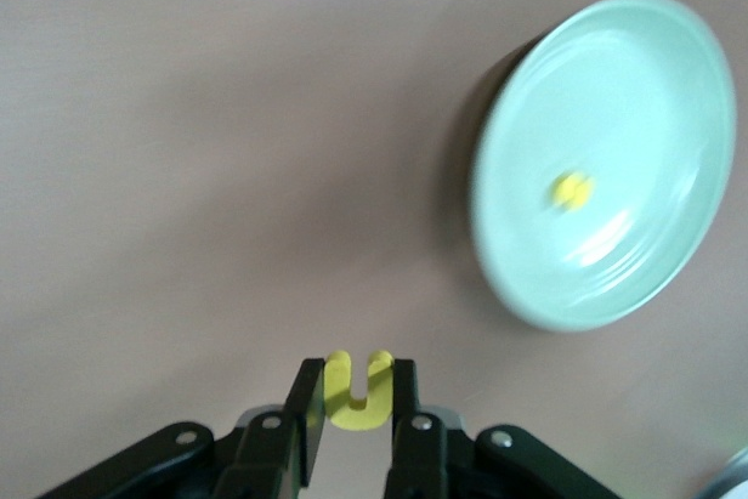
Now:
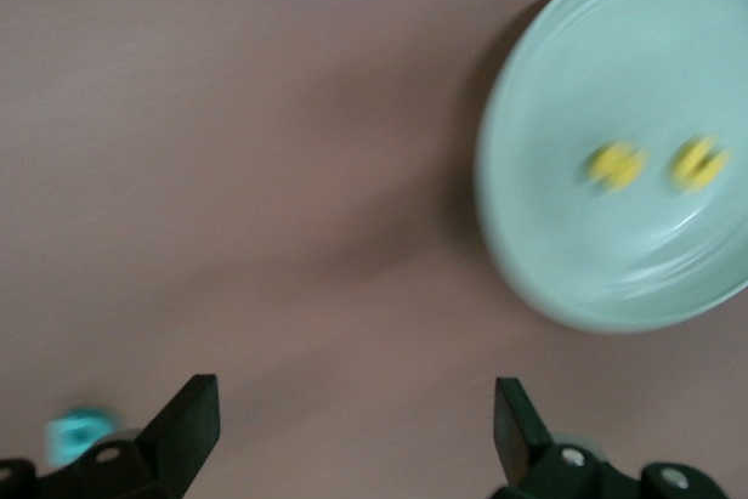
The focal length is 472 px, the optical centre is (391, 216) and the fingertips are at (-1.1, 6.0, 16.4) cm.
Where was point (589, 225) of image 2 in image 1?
[554, 242]
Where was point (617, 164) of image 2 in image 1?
[574, 189]
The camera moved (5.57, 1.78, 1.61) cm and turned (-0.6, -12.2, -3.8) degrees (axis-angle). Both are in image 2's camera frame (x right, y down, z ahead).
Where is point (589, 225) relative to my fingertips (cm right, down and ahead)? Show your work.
In image 1: (554, 242)
Lens distortion: small
Without the rotation = (554, 242) rotated by (0.6, 12.2, 3.8) degrees = (675, 255)
Disparity in x = 675 − 589 = 86 px
Pixels from centre = 675 − 391 = 284 px
Depth = (focal length × move right − pixels from centre × move ahead) / disparity = (472 × 5.57 − 284 × 1.61) / 86 = (2629.04 − 457.24) / 86 = 2171.8 / 86 = 25.3 cm
Right of the camera = (x − centre x) × depth / focal length = (589 − 391) × 25.3 / 472 = 10.6 cm
Down from the camera = (y − centre y) × depth / focal length = (225 − 216) × 25.3 / 472 = 0.5 cm
From the fingertips = (right, down, depth) − fingertips = (10.6, 0.5, 25.3) − (-1.1, 6.0, 16.4) = (11.7, -5.5, 8.9) cm
Between the fingers? no
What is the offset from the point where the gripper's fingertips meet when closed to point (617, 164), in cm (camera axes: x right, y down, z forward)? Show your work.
In image 1: (574, 189)
Lens distortion: small
Without the rotation = (574, 189) rotated by (0.6, 12.2, 3.8) degrees = (704, 198)
Disparity in x = 704 − 617 = 87 px
Pixels from centre = 704 − 391 = 313 px
Depth = (focal length × move right − pixels from centre × move ahead) / disparity = (472 × 5.57 − 313 × 1.61) / 87 = (2629.04 − 503.93) / 87 = 2125.11 / 87 = 24.4 cm
Right of the camera = (x − centre x) × depth / focal length = (617 − 391) × 24.4 / 472 = 11.7 cm
Down from the camera = (y − centre y) × depth / focal length = (164 − 216) × 24.4 / 472 = -2.7 cm
From the fingertips = (right, down, depth) − fingertips = (11.7, -2.7, 24.4) − (-1.1, 6.0, 16.4) = (12.8, -8.7, 8.0) cm
Between the fingers? no
